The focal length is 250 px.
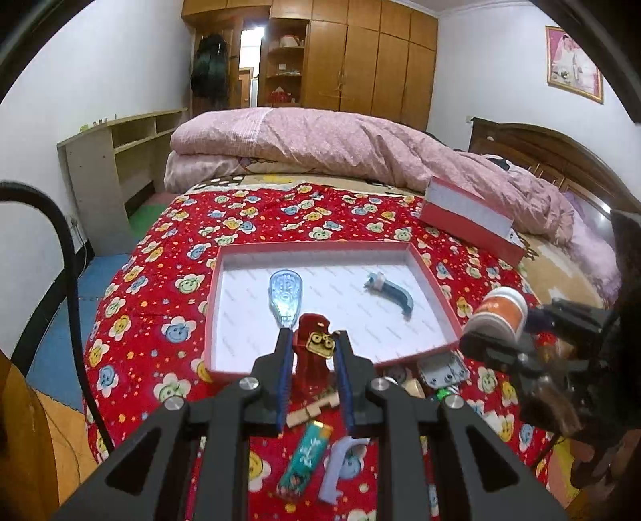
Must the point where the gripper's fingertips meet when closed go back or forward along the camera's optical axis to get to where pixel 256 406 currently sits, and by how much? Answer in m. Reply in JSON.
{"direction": "back", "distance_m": 0.063}

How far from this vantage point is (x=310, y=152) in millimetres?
707

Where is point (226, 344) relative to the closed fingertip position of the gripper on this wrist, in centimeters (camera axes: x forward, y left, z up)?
(11.3, 8.9, -4.1)

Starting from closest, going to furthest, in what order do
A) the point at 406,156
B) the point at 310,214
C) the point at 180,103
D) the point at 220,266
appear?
the point at 220,266 < the point at 310,214 < the point at 406,156 < the point at 180,103

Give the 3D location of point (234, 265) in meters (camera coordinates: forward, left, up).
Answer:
(0.323, 0.104, 0.011)

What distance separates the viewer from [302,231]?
408 millimetres

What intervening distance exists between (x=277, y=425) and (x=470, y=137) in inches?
111.76

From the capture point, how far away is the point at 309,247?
33.4 cm

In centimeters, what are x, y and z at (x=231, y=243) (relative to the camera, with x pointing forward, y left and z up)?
(37.3, 12.5, 4.8)

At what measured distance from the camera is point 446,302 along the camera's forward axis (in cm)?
28.0

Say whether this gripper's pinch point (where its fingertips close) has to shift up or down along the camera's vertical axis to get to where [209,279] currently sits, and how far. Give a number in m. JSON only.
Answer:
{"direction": "up", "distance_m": 0.028}

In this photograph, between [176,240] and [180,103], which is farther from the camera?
[180,103]

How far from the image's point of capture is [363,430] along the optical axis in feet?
0.20

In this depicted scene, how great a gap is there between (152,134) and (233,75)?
1.62 metres

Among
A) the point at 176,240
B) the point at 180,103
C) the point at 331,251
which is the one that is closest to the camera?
the point at 331,251

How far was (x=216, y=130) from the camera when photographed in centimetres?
65.3

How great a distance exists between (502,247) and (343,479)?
0.54 metres

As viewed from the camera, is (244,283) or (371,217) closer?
(244,283)

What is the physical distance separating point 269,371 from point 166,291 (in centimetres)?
26.3

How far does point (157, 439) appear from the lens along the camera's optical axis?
0.05 metres

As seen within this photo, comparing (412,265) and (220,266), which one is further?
(412,265)

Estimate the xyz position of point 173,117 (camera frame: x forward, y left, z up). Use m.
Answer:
(1.423, 1.081, 1.237)

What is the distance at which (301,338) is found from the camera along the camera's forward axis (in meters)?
0.12

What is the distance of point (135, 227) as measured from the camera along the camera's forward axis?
54.45 inches

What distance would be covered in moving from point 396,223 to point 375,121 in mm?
577

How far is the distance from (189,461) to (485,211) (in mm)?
734

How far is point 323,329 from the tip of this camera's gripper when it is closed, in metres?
0.01
